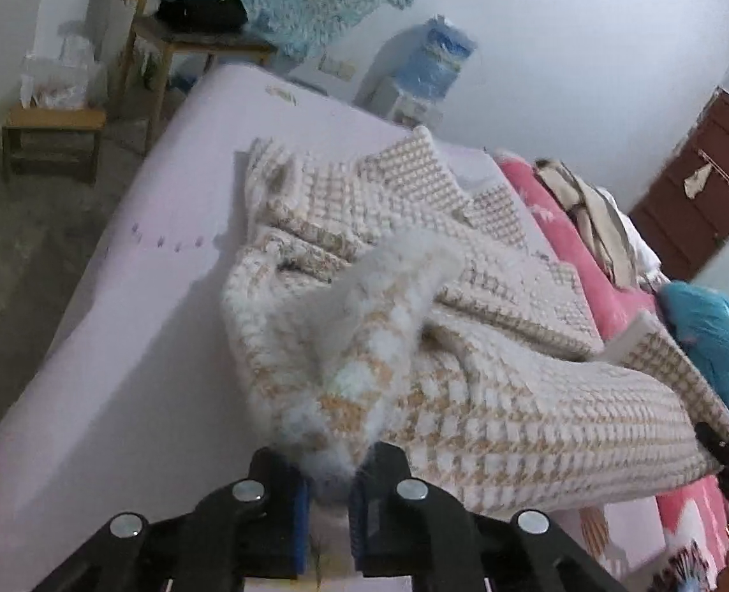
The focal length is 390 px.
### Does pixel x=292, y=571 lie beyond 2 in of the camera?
yes

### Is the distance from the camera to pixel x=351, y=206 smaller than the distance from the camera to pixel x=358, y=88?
yes

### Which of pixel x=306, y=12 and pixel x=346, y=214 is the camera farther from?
pixel x=306, y=12

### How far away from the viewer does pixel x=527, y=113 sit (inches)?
75.9 in

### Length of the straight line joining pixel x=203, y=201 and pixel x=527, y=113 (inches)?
85.4 in

